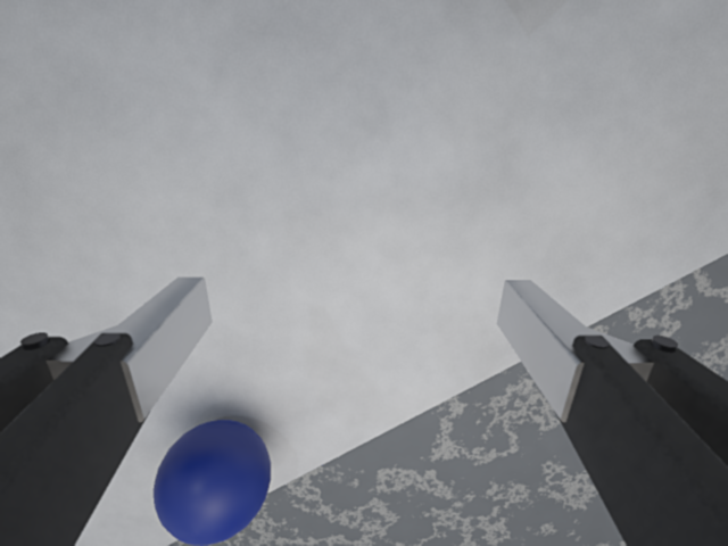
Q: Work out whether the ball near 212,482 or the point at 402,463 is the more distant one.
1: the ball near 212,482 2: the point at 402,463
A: 2
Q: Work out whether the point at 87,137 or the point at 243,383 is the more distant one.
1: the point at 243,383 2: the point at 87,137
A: 1
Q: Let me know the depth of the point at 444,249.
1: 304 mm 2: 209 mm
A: 2
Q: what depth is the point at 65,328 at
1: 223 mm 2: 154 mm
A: 1
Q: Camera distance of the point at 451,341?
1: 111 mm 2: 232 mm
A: 2
